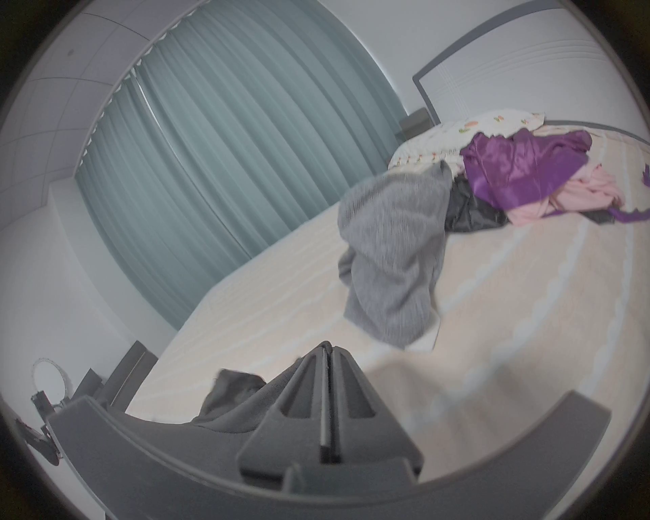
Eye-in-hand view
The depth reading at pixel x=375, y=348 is 17 cm.
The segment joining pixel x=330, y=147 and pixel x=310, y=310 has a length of 125 cm.
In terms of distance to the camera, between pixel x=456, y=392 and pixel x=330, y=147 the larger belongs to pixel x=330, y=147.
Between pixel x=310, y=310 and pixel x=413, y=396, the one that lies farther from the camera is pixel x=310, y=310.
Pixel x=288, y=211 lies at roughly 132 cm from the camera.
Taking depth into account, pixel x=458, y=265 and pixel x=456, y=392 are 15 cm apart.
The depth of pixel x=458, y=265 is 18 cm.
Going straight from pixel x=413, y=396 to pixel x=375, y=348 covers 6 cm.
